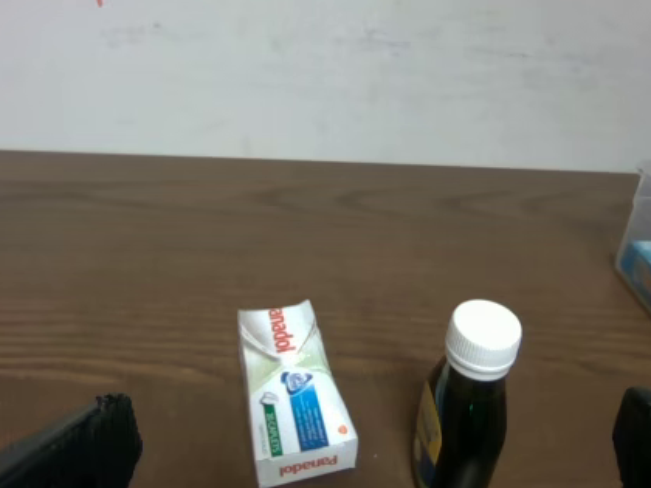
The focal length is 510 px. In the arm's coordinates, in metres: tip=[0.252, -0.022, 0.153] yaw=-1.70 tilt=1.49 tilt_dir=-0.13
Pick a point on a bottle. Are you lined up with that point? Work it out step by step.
Bottle: pixel (459, 437)
Where the gripper would land if lowered straight down: below the picture
Gap right in the picture ≈ 0.053 m
Gap up in the picture ≈ 0.081 m
Picture right, in the arm's axes = (cos(yaw), sin(yaw)) = (cos(-1.70), sin(-1.70)) = (-0.129, -0.992)
Picture up, in the arm's axes = (-sin(yaw), cos(yaw)) = (0.992, -0.129)
Move = gap right × picture right + gap up × picture up = 0.053 × (-0.129, -0.992) + 0.081 × (0.992, -0.129) = (0.074, -0.063) m
Target = tip + move = (0.252, -0.022) + (0.074, -0.063) = (0.326, -0.085) m
Length of the move = √(0.074² + (-0.063)²) = 0.097 m
Lined up (within 0.02 m)? 0.097 ≥ 0.02, so no
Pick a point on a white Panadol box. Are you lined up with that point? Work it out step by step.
White Panadol box: pixel (304, 437)
Where the gripper would land if lowered straight down: below the picture
Gap right in the picture ≈ -0.016 m
Gap up in the picture ≈ 0.097 m
Picture right, in the arm's axes = (cos(yaw), sin(yaw)) = (cos(-1.70), sin(-1.70)) = (-0.129, -0.992)
Picture up, in the arm's axes = (-sin(yaw), cos(yaw)) = (0.992, -0.129)
Move = gap right × picture right + gap up × picture up = -0.016 × (-0.129, -0.992) + 0.097 × (0.992, -0.129) = (0.098, 0.003) m
Target = tip + move = (0.252, -0.022) + (0.098, 0.003) = (0.350, -0.019) m
Length of the move = √(0.098² + 0.003²) = 0.098 m
Lined up (within 0.02 m)? 0.098 ≥ 0.02, so no
